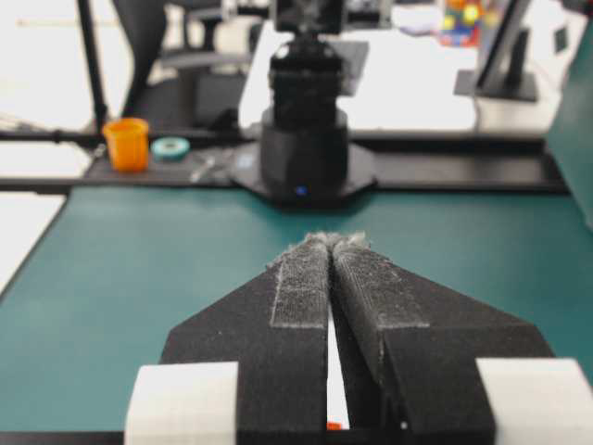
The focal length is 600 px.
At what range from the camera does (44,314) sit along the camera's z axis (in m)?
0.572

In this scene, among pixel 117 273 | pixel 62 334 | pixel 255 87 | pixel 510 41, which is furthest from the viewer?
pixel 255 87

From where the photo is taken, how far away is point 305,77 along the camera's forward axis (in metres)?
0.671

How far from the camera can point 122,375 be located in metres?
0.508

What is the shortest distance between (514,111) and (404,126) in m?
0.189

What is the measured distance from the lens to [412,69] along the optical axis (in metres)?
1.109

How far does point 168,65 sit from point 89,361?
3.025ft

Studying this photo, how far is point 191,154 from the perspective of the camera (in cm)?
85.3

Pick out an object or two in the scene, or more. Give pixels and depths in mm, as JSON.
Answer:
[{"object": "orange cup", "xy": [128, 143], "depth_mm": 787}]

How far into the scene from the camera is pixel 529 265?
0.654 m

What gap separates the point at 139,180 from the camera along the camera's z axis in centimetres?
79.0

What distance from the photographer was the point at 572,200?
0.779 m

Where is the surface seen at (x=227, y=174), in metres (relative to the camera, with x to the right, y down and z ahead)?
(-0.084, -0.073, 0.776)

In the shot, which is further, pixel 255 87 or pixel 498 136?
pixel 255 87

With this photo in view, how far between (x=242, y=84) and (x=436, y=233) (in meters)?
1.116

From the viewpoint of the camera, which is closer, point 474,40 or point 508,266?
point 508,266

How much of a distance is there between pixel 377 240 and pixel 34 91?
10.090 ft

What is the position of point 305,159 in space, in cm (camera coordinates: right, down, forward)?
(1.5, -8.4, 70.6)
